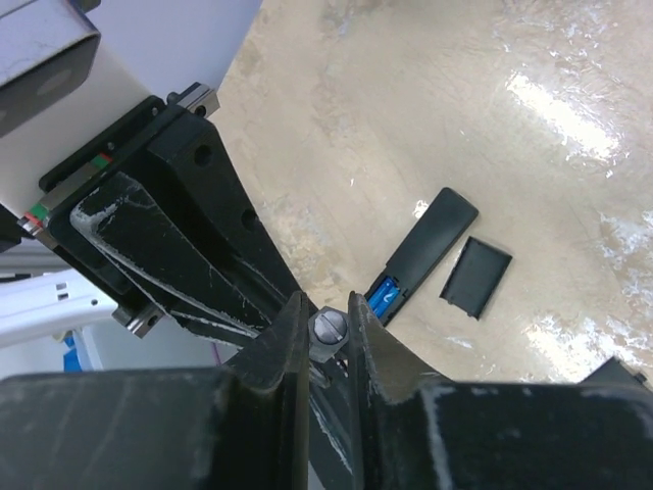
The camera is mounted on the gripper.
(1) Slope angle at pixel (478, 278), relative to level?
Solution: about 3 degrees
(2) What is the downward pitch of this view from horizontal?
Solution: about 50 degrees
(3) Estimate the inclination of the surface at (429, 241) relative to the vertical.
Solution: about 90 degrees
